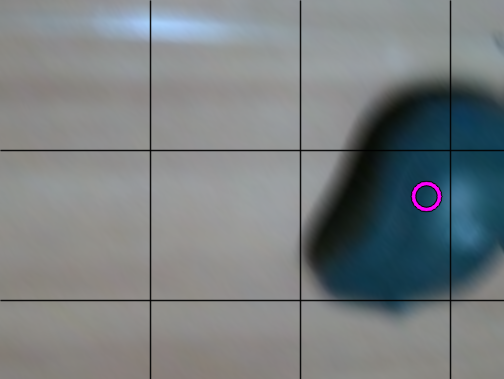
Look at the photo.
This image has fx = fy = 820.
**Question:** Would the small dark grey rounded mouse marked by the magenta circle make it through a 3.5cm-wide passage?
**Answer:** No.

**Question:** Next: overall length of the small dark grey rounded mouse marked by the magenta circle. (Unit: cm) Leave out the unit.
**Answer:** 8.6

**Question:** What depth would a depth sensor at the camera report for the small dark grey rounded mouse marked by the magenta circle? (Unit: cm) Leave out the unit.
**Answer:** 25.6

